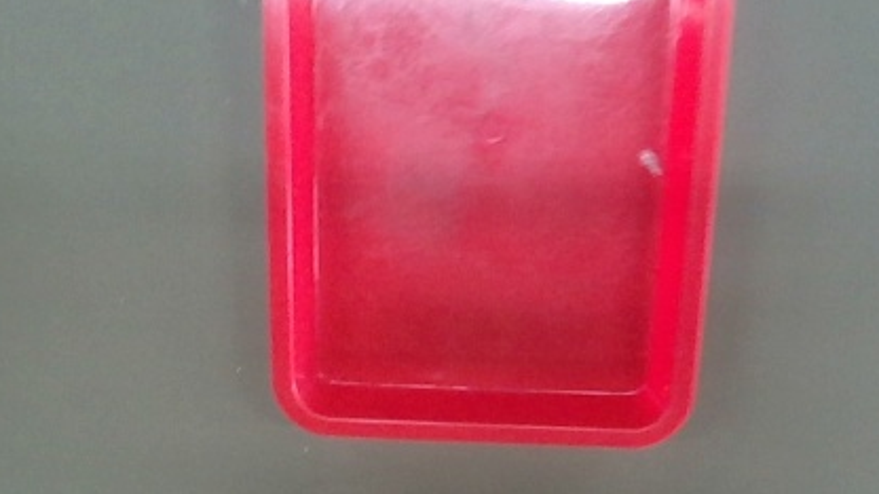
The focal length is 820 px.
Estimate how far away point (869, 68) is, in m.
0.49
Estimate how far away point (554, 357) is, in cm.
53.4
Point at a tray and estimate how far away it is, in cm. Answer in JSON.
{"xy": [501, 169], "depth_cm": 50.9}
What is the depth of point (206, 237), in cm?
52.4
